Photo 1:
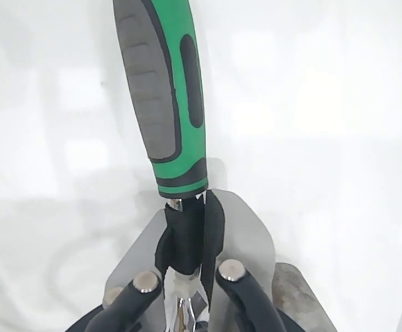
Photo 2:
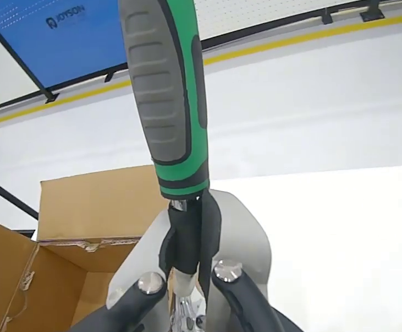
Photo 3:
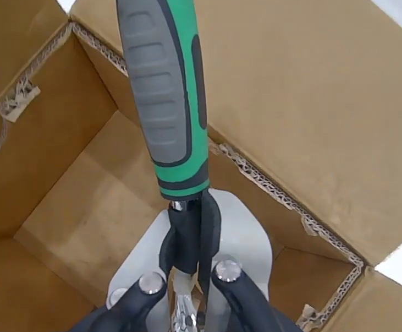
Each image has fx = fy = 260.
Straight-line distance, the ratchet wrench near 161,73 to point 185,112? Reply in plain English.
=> Taking depth into account, the ratchet wrench near 161,73 and point 185,112 are 1.5 centimetres apart.
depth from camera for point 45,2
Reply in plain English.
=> Along the camera's viewing axis, point 45,2 is 19.3 centimetres out.
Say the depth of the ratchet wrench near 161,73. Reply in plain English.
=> The ratchet wrench near 161,73 sits 8.9 centimetres from the camera.
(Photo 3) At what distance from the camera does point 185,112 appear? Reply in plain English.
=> Along the camera's viewing axis, point 185,112 is 9.5 centimetres out.
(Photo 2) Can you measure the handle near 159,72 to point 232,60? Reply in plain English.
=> The distance of the handle near 159,72 from point 232,60 is about 229.5 centimetres.
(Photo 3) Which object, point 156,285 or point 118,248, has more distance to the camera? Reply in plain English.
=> Comparing point 156,285 with point 118,248, the object at greater depth is point 118,248.
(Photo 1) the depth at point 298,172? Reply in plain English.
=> The z-distance from the camera to point 298,172 is 14.0 centimetres.
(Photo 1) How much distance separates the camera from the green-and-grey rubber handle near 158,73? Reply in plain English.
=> The estimated depth of the green-and-grey rubber handle near 158,73 from the camera is 9.2 centimetres.
